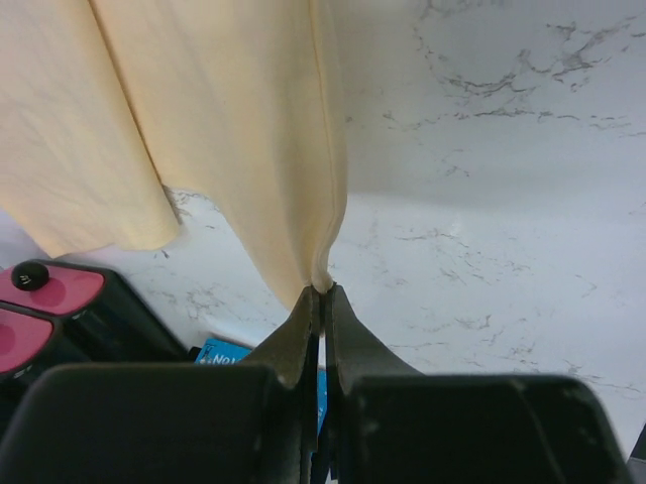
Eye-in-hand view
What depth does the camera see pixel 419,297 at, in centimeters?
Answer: Roughly 23.0 centimeters from the viewpoint.
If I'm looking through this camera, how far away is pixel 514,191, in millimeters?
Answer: 161 millimeters.
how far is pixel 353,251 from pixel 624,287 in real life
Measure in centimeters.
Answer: 12.8 centimeters
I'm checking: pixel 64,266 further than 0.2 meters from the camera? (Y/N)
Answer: Y
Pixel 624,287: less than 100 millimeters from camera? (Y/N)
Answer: N
